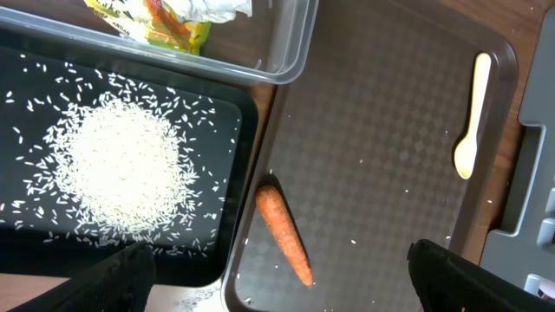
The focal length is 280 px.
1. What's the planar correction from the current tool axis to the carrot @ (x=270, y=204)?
8mm left / 101mm down
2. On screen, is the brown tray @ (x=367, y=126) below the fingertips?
No
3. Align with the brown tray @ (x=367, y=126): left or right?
Right
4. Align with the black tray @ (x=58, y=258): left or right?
Left
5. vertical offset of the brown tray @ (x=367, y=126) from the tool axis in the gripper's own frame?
41mm down
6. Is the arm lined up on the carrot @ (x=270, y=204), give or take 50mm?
No
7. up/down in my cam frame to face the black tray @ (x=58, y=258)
Down
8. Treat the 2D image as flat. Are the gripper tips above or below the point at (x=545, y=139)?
Below
